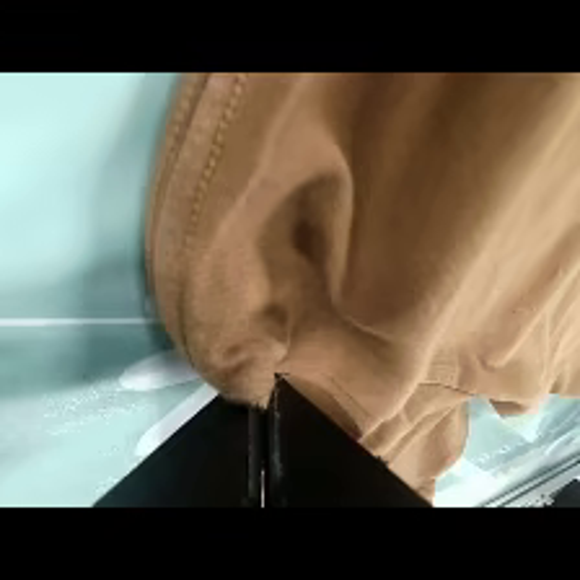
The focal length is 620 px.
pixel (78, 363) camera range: 136 millimetres
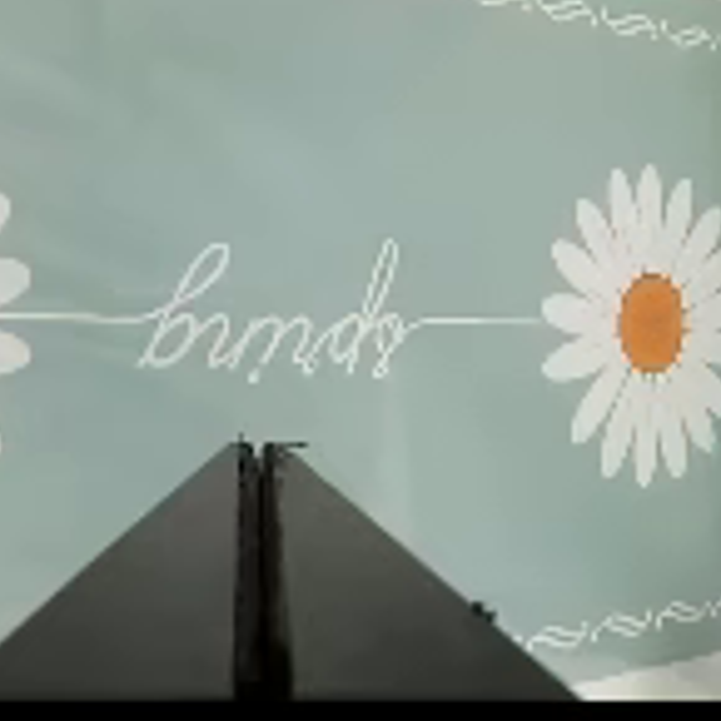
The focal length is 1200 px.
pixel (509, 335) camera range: 430 millimetres
